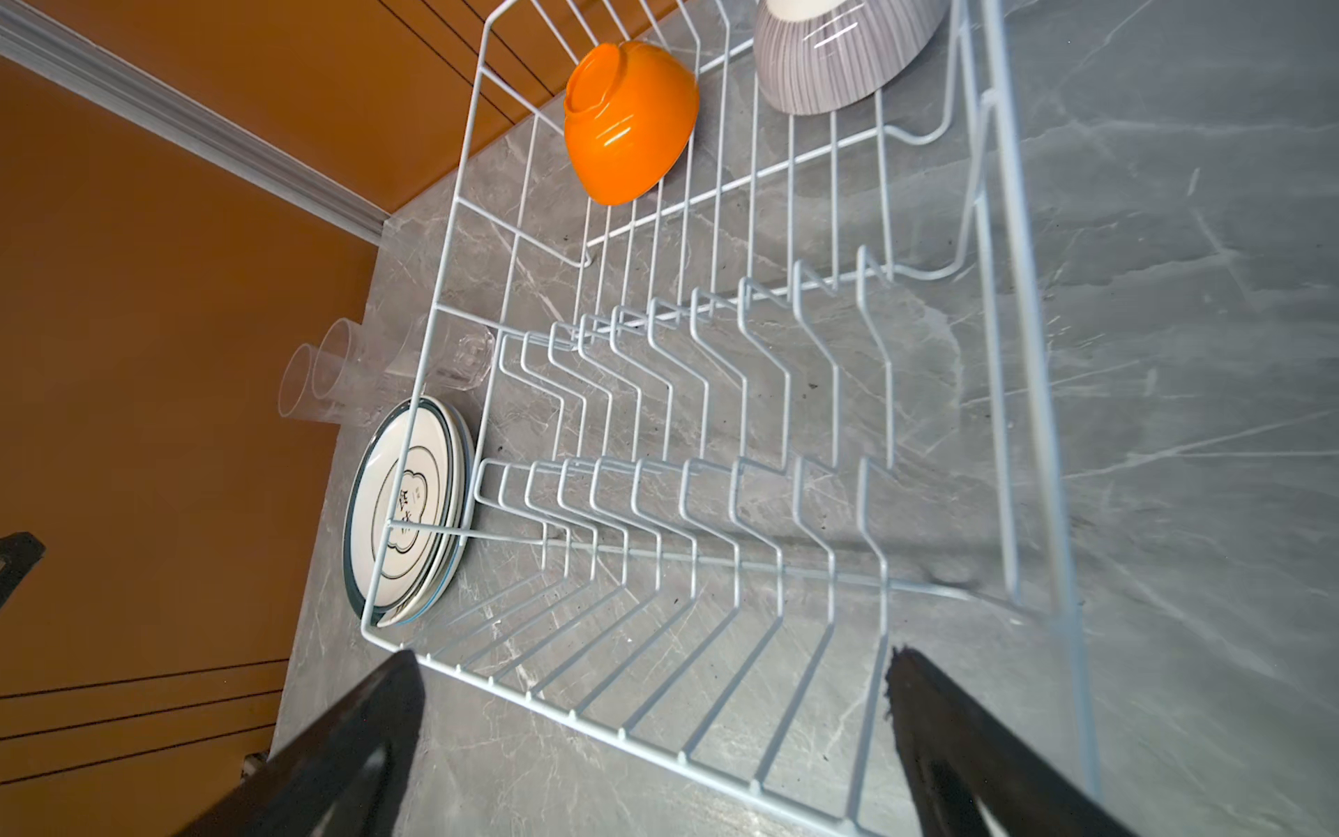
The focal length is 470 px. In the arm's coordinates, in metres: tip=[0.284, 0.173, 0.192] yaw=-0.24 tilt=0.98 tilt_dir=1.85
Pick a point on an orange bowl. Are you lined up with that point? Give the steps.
Orange bowl: pixel (630, 106)
Where the gripper would land if it went straight down: (866, 618)
Offset right in the image ≈ -0.090 m
Offset up in the image ≈ 0.308 m
Image right, in the arm's axes = (cos(yaw), sin(yaw)) = (cos(-0.24), sin(-0.24)) = (0.971, -0.238)
Image up, in the arm's axes = (-sin(yaw), cos(yaw)) = (0.238, 0.971)
Move = offset right × image right + offset up × image up = -0.090 × (0.971, -0.238) + 0.308 × (0.238, 0.971) = (-0.014, 0.320) m
Goal = tip + move = (0.284, 0.173) + (-0.014, 0.320) = (0.270, 0.493) m
Length of the move = √((-0.014)² + 0.320²) = 0.320 m
Lined up (within 0.02 m)? 0.320 ≥ 0.02, so no
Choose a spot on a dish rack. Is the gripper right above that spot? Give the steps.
Dish rack: pixel (699, 498)
Where the gripper would land if it went straight down: (866, 618)
Offset right in the image ≈ -0.090 m
Offset up in the image ≈ 0.064 m
Image right, in the arm's axes = (cos(yaw), sin(yaw)) = (cos(-0.24), sin(-0.24)) = (0.971, -0.238)
Image up, in the arm's axes = (-sin(yaw), cos(yaw)) = (0.238, 0.971)
Move = offset right × image right + offset up × image up = -0.090 × (0.971, -0.238) + 0.064 × (0.238, 0.971) = (-0.072, 0.084) m
Goal = tip + move = (0.284, 0.173) + (-0.072, 0.084) = (0.212, 0.257) m
Length of the move = √((-0.072)² + 0.084²) = 0.111 m
Lined up (within 0.02 m)? 0.111 ≥ 0.02, so no
